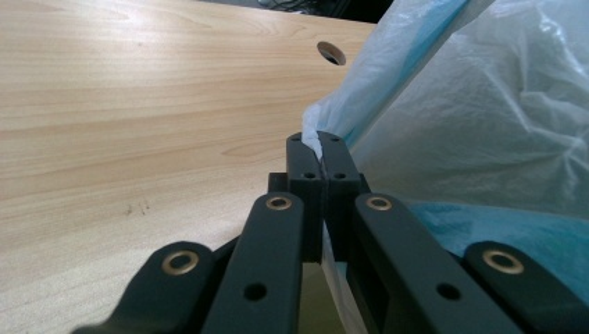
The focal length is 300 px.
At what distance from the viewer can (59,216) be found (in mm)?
178

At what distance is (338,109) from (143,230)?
0.145m

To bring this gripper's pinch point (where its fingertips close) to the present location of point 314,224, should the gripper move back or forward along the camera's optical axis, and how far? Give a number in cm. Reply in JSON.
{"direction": "back", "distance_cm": 1.8}

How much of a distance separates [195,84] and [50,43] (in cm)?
11.2

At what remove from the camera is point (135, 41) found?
279 mm

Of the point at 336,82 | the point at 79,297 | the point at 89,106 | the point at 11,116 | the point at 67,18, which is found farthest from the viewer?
the point at 336,82

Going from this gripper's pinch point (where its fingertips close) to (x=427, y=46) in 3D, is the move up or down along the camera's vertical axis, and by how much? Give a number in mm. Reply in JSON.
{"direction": "up", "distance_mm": 53}

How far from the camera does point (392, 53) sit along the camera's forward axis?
146 mm

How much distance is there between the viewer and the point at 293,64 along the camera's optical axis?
374 mm

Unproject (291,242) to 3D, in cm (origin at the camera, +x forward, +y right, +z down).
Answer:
(6.3, -0.1, 1.6)

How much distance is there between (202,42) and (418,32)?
0.248 meters

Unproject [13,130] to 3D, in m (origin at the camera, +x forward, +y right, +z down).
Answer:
(0.192, -0.181, -0.024)

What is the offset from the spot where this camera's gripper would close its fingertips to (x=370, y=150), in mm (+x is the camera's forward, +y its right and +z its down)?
(50, 35, -4)

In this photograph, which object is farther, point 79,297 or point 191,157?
point 191,157

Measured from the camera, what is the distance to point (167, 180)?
0.723 feet

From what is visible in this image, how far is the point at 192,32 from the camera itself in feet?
1.053

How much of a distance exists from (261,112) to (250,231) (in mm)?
247

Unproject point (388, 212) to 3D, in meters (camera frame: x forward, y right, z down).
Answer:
(0.074, 0.023, 0.011)

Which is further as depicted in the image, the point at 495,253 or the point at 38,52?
the point at 38,52

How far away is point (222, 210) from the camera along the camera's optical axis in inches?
8.95

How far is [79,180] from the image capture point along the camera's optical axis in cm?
19.4

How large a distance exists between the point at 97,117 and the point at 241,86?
0.134 meters

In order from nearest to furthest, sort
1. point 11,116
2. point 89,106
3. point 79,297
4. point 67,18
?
point 79,297
point 11,116
point 89,106
point 67,18

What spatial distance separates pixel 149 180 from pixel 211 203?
4.7 cm

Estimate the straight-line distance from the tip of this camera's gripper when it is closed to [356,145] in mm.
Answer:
62

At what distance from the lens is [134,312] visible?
1.93 inches

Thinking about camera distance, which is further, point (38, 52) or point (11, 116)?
point (38, 52)
